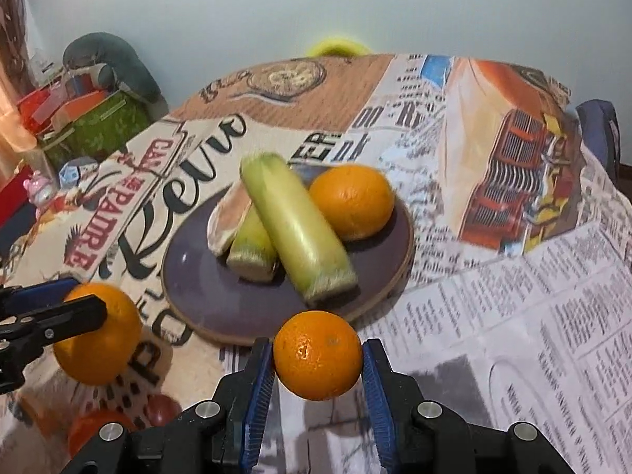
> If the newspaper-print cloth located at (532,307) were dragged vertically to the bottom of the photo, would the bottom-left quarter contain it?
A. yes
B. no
B
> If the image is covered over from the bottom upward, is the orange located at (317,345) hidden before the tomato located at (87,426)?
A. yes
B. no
B
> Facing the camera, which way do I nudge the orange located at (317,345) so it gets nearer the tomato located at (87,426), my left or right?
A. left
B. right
B
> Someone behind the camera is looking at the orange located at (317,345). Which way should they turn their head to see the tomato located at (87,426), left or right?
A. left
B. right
A
